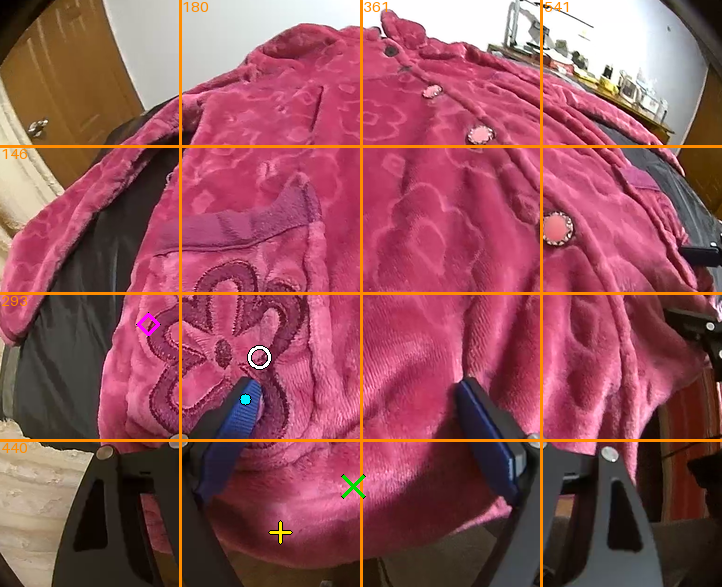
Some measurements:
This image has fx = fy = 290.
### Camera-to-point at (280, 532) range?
Approximately 8.2 cm.

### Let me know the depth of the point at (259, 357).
Approximately 11.6 cm.

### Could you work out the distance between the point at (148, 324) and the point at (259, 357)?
Approximately 7.1 cm.

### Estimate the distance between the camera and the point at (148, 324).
Approximately 12.2 cm.

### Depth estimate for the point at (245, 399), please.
Approximately 9.3 cm.

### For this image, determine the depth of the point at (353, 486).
Approximately 9.0 cm.

